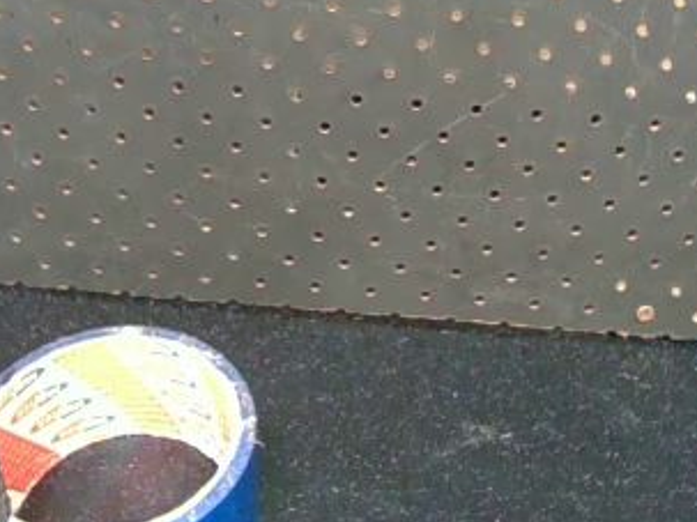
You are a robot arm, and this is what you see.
Depth to point <300, 484>, please. Tell me briefly. -> 11.1 inches or so.
Need to know how much deeper the tape roll near <116, 396> is than point <226, 477>. Tell me briefly. -> I'd say 2.1 inches.
closest to cam between point <254, 320> and point <424, 49>? Tell me briefly. -> Point <424, 49>, by the look of it.
What distance separates point <169, 5> from the camera? Tell me briefly. -> Its depth is about 12.0 inches.
camera to point <410, 224> distance pls
Tell me briefly. -> Point <410, 224> sits about 13.4 inches away.
Q: distance between the tape roll near <116, 396> and point <169, 5>? Tell me briefly. -> Looks like 6.2 inches.
Q: distance between point <300, 484> and point <410, 224>? Tell me briefly. -> That's roughly 4.8 inches.
How far is point <254, 320> to point <226, 477>? Tell me briefly. -> It's about 5.2 inches.
